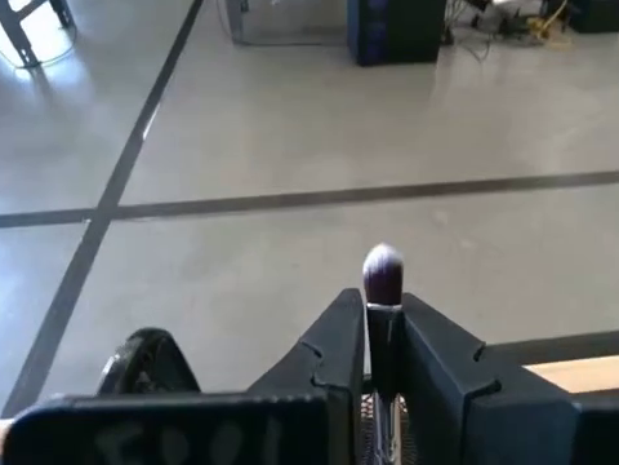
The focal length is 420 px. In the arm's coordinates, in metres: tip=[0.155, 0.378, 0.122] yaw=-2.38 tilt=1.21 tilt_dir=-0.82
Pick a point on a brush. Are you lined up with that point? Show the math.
Brush: pixel (383, 279)
Going straight down, the gripper lands at: (384, 309)
Offset right in the picture ≈ -0.002 m
Offset up in the picture ≈ -0.005 m, after correcting for the viewing angle (in raw pixels, the point is above the landing spot)
Picture right, in the arm's axes = (cos(yaw), sin(yaw)) = (cos(-2.38), sin(-2.38)) = (-0.724, -0.690)
Picture up, in the arm's axes = (-sin(yaw), cos(yaw)) = (0.690, -0.724)
Move = offset right × picture right + offset up × picture up = -0.002 × (-0.724, -0.690) + (-0.005) × (0.690, -0.724) = (-0.002, 0.005) m
Target = tip + move = (0.155, 0.378) + (-0.002, 0.005) = (0.153, 0.383) m
Length of the move = √((-0.002)² + 0.005²) = 0.005 m
Lined up (within 0.02 m)? 0.005 < 0.02, so yes
